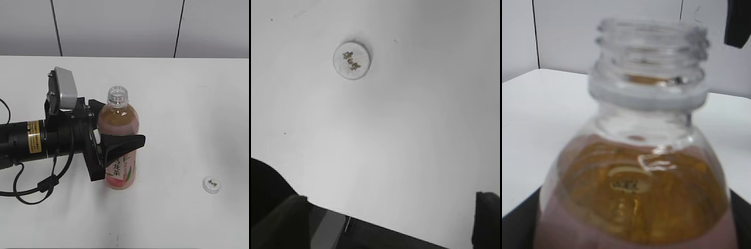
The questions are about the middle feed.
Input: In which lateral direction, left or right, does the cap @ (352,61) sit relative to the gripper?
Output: Left.
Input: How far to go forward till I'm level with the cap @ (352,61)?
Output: 16.8 centimeters.
